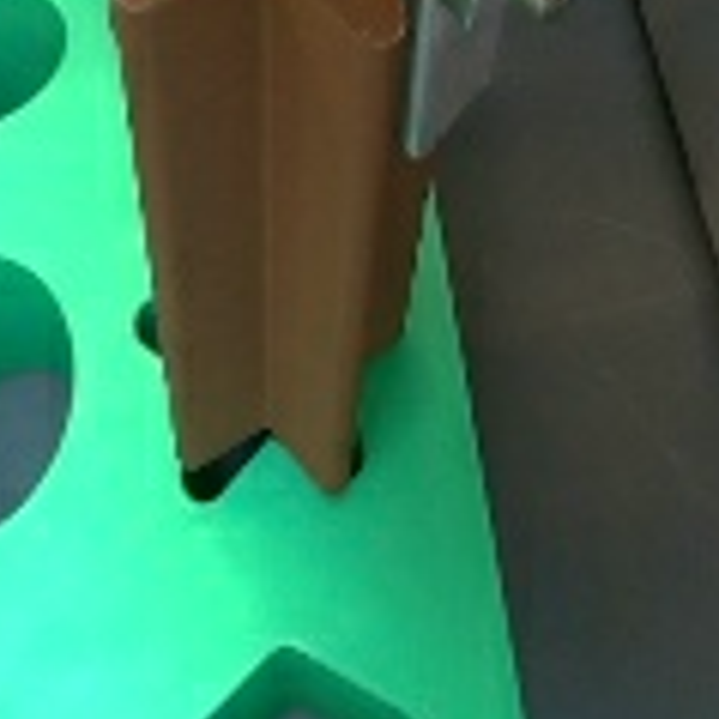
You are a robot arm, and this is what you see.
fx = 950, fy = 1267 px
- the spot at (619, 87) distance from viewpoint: 31cm
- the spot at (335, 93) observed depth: 12cm
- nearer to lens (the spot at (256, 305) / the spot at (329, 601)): the spot at (256, 305)
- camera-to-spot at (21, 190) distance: 23cm
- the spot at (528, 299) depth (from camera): 28cm
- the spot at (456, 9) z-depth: 11cm
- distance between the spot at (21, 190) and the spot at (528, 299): 15cm
